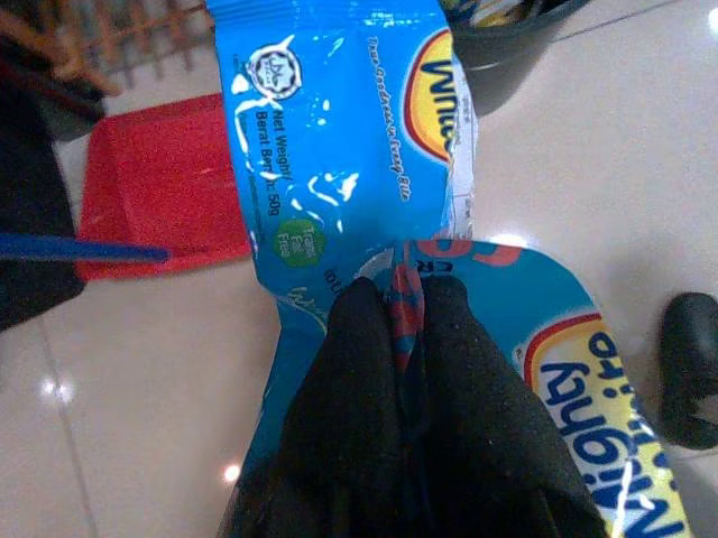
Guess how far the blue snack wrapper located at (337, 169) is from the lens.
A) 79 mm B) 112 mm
B

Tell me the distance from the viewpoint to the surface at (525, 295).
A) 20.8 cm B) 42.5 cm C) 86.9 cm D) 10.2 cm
D

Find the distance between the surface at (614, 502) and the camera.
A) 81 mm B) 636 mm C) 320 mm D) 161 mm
A

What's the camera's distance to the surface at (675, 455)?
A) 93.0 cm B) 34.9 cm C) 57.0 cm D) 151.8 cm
C

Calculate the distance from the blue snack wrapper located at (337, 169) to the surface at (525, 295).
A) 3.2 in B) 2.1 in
B

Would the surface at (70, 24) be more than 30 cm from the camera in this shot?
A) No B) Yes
B

